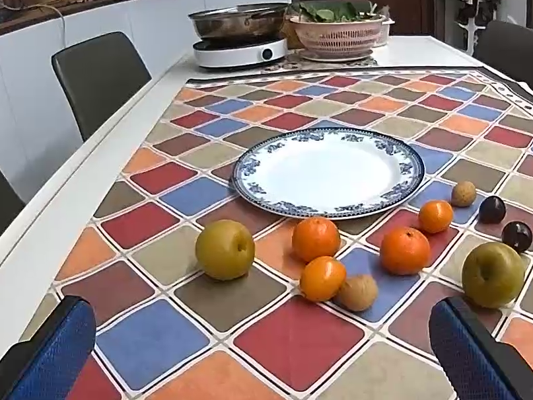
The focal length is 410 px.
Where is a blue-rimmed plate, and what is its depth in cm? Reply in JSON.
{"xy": [334, 172], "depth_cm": 46.6}
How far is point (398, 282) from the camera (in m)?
0.30
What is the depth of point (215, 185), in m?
0.47
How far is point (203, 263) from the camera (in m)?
0.31
